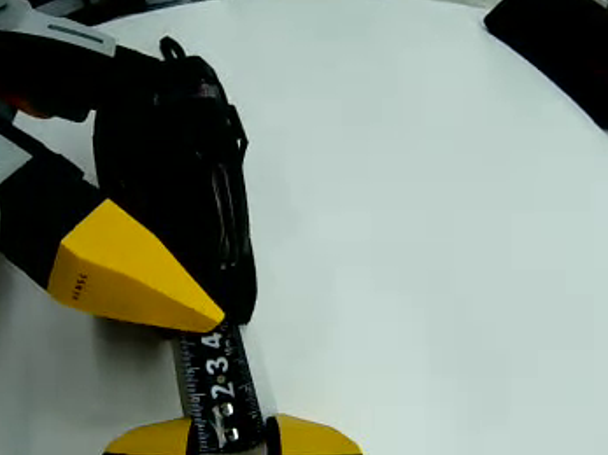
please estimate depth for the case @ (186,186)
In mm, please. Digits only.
116

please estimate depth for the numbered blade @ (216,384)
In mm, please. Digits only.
108

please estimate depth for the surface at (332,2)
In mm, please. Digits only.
383

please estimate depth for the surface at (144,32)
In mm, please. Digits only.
333

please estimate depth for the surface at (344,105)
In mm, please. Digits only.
248

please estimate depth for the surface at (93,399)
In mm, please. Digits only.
122

